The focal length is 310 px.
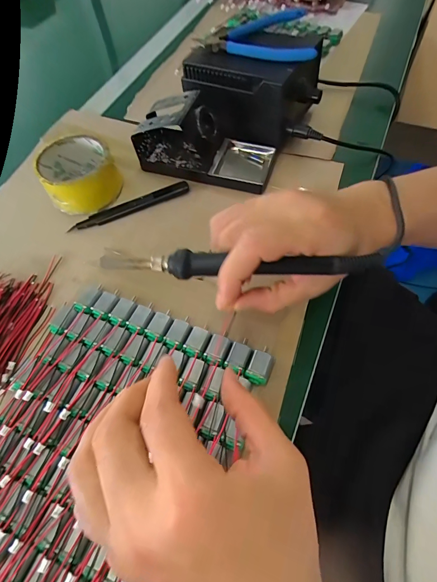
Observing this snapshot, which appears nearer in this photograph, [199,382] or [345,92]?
[199,382]

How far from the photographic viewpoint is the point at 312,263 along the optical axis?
0.210 m

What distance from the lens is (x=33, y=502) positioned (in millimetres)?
228

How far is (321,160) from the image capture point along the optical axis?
395 millimetres

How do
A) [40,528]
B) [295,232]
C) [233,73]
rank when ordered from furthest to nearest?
[233,73] > [40,528] > [295,232]

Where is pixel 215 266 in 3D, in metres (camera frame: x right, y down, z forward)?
(-0.002, -0.017, 0.217)

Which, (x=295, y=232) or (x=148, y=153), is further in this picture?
(x=148, y=153)

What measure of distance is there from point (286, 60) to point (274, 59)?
15mm

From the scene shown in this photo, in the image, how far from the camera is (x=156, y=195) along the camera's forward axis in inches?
14.62

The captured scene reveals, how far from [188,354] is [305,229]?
14.7 centimetres

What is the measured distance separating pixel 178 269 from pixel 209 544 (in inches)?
5.99

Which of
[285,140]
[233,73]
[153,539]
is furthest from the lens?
[285,140]

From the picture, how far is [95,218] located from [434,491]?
1.448 ft

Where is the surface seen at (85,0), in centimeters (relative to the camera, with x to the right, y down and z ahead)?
(-37.9, -82.6, 89.2)

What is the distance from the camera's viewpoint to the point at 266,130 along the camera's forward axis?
398 mm

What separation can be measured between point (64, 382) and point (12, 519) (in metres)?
0.097

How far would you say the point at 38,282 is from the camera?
0.333 m

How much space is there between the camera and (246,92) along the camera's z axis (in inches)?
14.38

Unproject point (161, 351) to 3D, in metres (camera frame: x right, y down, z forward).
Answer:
(-0.051, 0.053, 0.278)

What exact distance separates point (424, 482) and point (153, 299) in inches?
12.20

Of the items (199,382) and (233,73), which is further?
(233,73)

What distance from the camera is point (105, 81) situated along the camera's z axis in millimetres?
1073

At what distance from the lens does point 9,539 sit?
217 millimetres
